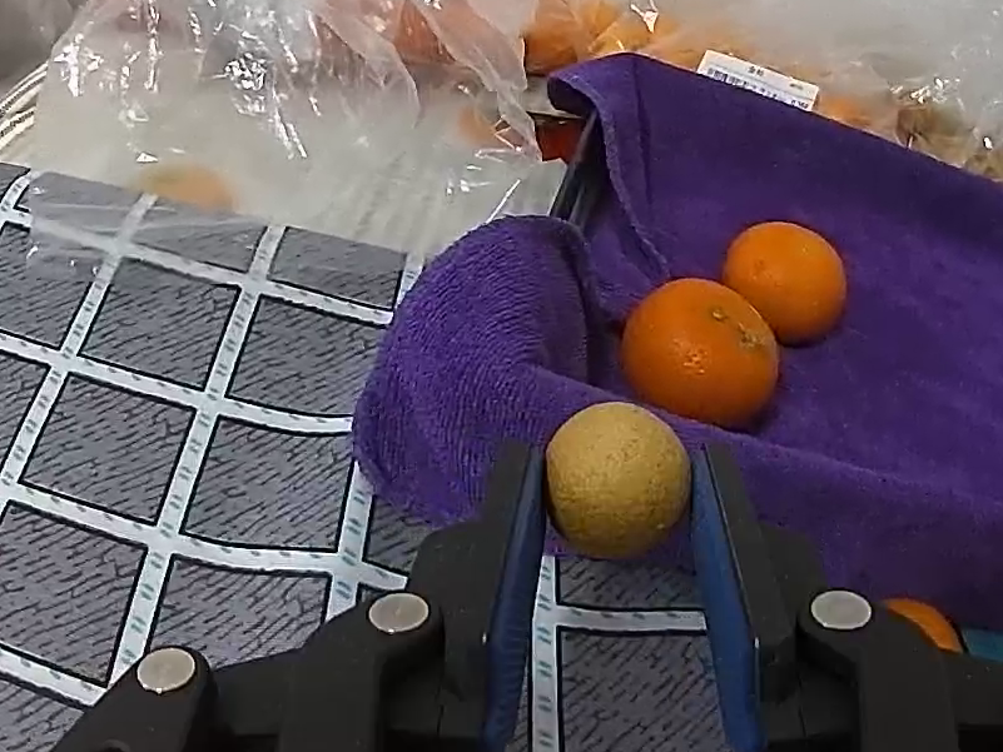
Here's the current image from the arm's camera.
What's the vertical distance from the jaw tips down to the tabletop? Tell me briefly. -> The tips are 1.7 inches up.
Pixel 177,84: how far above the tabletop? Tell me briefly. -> Its height is 1.0 inches.
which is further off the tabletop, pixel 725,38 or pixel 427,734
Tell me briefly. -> It's pixel 427,734.
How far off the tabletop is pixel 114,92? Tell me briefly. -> It's 1.0 inches up.
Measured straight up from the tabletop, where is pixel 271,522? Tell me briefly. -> It's 0.0 inches up.
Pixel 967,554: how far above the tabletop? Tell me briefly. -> It's 1.0 inches up.
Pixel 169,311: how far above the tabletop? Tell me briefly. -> It's 0.0 inches up.
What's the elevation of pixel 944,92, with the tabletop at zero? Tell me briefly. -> Its height is 1.6 inches.
